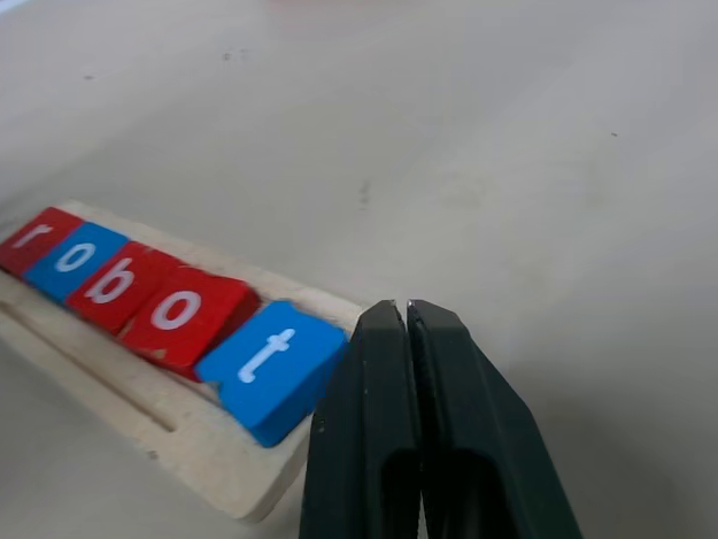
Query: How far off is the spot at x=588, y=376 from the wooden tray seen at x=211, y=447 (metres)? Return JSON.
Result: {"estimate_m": 0.091}
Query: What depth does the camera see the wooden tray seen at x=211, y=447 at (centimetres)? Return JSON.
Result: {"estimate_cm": 11.2}
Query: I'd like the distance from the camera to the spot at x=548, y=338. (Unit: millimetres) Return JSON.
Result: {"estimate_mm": 110}
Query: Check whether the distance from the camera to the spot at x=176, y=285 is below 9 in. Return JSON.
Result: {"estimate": true}
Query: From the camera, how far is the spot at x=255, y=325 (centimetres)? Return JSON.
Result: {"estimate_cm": 12.3}
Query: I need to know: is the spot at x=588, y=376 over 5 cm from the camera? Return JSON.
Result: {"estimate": true}
